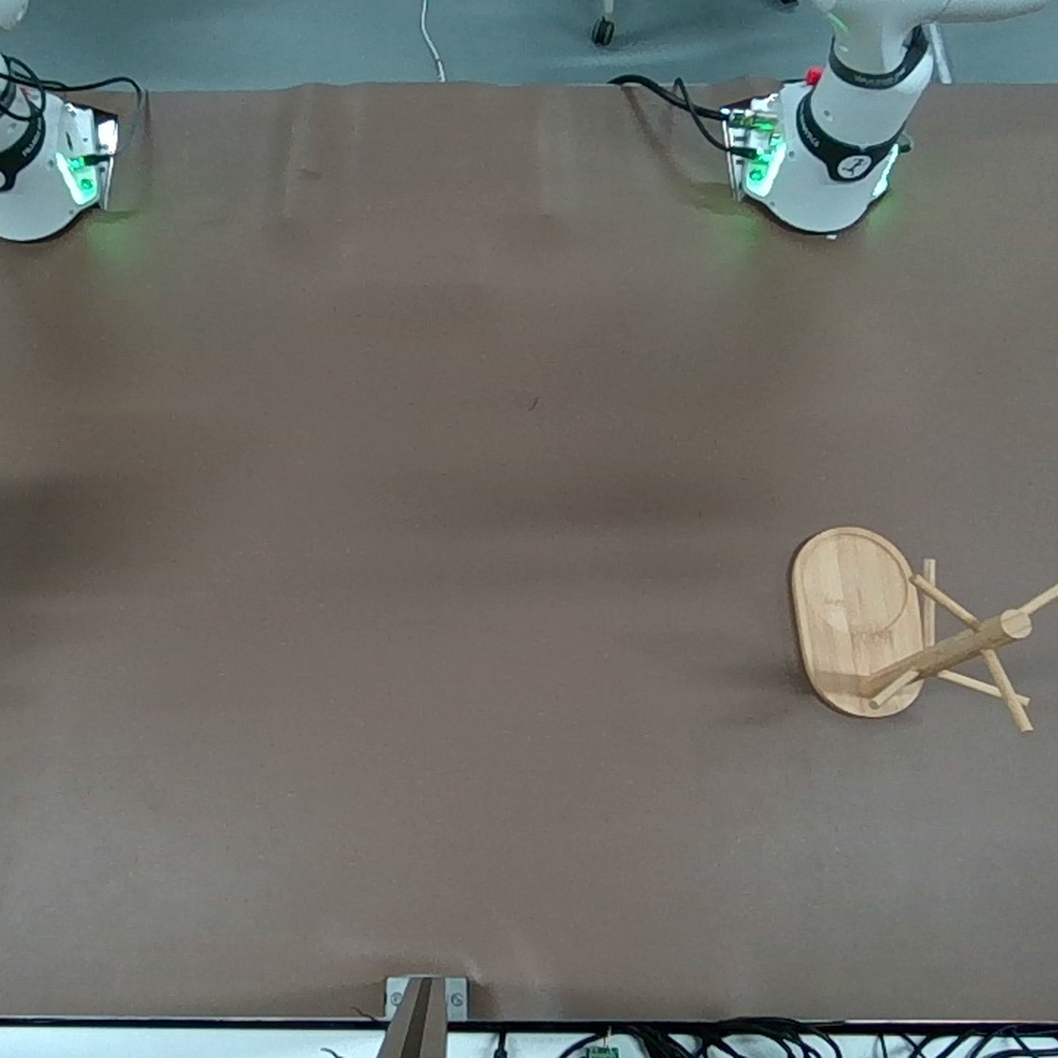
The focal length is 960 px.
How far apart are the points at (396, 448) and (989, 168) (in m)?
0.916
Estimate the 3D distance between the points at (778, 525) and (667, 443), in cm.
16.2
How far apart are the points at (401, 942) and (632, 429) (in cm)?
64.8
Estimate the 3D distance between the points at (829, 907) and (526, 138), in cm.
102.9
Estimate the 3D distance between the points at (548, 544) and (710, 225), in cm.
51.7
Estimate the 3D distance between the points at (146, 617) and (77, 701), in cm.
11.9
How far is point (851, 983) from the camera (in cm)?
96.4
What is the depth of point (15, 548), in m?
1.148
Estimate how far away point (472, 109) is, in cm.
135.5
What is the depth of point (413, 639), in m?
1.098
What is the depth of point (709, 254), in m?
1.277
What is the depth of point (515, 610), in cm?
110.5
